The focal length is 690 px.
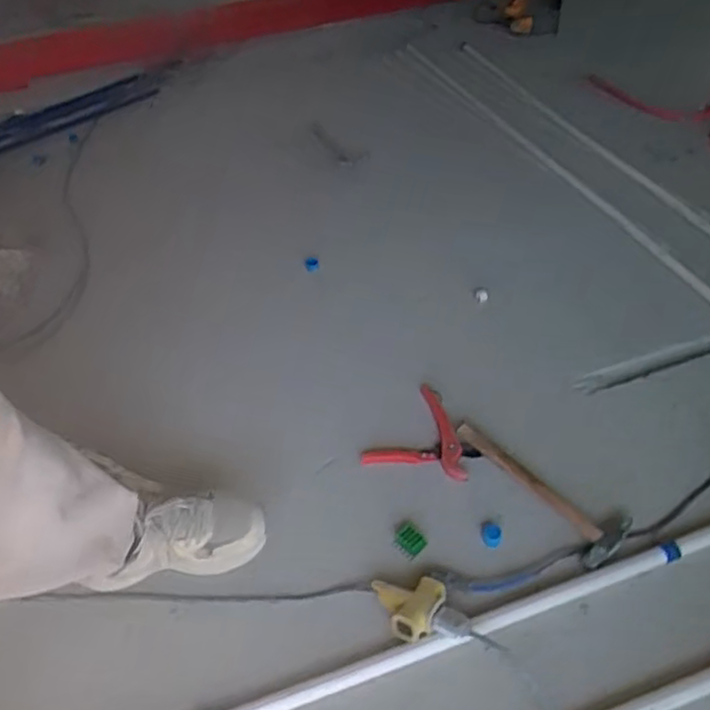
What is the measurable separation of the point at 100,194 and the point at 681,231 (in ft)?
5.075

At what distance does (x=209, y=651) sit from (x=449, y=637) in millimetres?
338

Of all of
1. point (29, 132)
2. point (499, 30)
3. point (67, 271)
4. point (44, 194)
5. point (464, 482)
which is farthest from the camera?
point (499, 30)

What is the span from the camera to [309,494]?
113.2 centimetres

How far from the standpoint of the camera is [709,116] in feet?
6.067

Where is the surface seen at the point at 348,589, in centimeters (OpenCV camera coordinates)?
(-1.0, 33.6, 98.8)

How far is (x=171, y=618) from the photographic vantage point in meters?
0.992

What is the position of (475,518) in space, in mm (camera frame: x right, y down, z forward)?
(184, 250, 1052)

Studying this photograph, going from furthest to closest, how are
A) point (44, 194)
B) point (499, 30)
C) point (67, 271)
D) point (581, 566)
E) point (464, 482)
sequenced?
point (499, 30)
point (44, 194)
point (67, 271)
point (464, 482)
point (581, 566)

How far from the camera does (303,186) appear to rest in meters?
1.944

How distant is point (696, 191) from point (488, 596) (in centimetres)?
121.1

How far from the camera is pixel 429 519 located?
1.062 metres

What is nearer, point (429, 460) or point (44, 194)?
point (429, 460)

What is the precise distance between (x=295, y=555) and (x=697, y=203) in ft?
4.277

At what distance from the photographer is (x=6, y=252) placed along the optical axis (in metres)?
1.646

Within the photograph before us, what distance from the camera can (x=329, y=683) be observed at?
877 mm

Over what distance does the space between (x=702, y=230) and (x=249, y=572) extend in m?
1.282

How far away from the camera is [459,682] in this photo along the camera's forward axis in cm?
87.2

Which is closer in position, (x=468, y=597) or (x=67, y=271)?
(x=468, y=597)

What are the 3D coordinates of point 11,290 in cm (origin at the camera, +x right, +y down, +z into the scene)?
(-79.2, -14.9, 159.0)

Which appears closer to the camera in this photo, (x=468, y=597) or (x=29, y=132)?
(x=468, y=597)

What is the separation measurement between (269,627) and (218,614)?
7.7 cm

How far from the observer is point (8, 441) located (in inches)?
25.61
